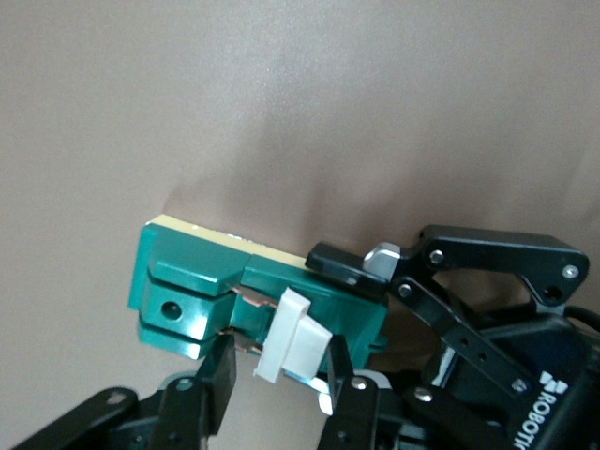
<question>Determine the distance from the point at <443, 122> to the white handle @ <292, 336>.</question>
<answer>0.118 m</answer>
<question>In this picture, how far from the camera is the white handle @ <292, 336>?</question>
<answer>0.148 m</answer>
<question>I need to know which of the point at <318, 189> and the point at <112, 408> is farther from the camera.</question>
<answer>The point at <318, 189></answer>
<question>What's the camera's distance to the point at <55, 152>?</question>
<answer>0.181 m</answer>
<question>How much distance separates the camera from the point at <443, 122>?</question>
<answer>0.167 m</answer>
